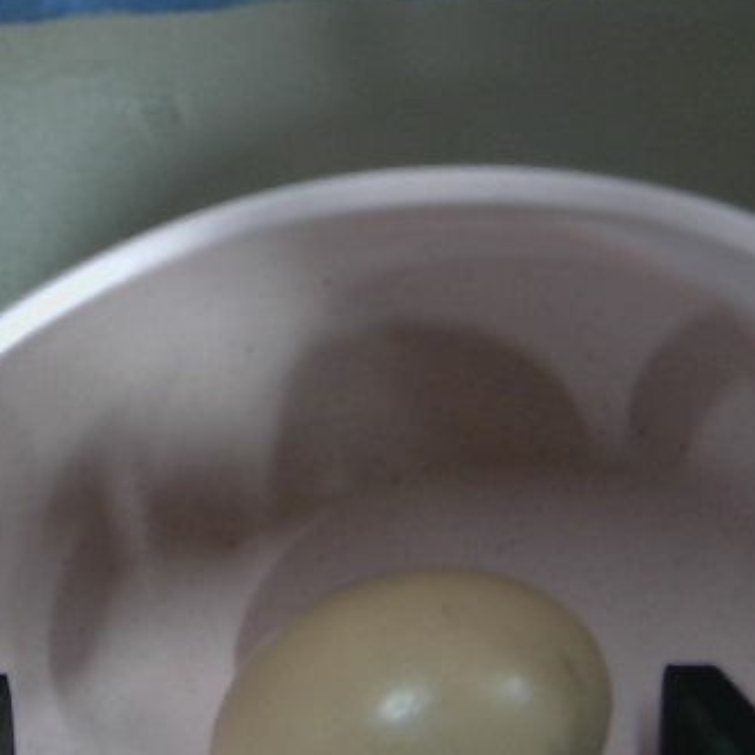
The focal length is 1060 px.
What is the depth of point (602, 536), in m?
0.165
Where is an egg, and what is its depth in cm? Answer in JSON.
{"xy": [419, 721], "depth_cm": 14.1}
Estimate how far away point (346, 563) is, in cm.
17.0
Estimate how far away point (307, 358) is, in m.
0.156
